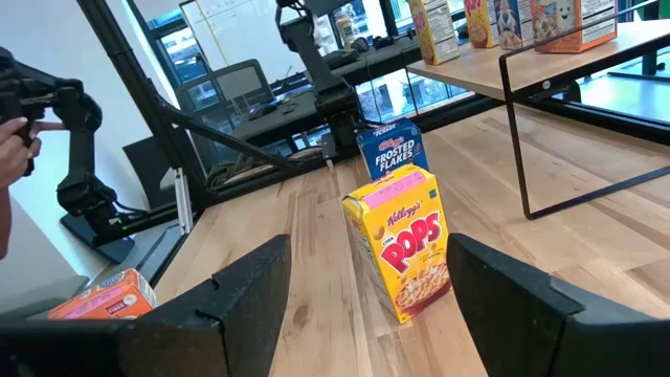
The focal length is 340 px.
Q1. Which side of the fingers is the blue cereal box @ (389,145) on, and how far over (inches)?
A1. right by 1.9

Q2. Report the horizontal and vertical correction that brings the gripper in line with the orange box @ (119,298). Use inches.
A2. left by 7.6; down by 5.0

Q3. Is the yellow cereal box @ (394,213) on the gripper's right or left side?
A3. right

